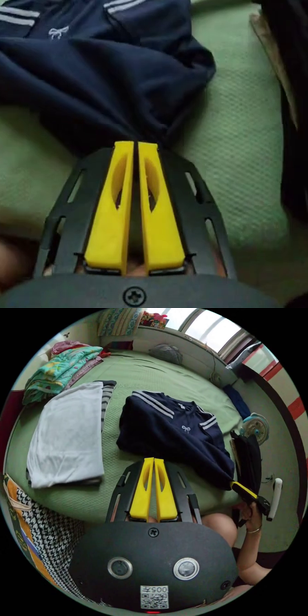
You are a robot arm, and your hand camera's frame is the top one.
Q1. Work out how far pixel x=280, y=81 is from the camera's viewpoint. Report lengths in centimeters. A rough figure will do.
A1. 22 cm

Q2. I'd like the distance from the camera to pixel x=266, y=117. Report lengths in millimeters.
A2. 219 mm

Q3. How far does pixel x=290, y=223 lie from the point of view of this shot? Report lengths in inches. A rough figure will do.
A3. 8 in

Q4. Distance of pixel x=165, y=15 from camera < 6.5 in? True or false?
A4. false

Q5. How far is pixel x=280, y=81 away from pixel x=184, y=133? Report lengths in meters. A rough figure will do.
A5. 0.16 m

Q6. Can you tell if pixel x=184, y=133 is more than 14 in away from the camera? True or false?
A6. false

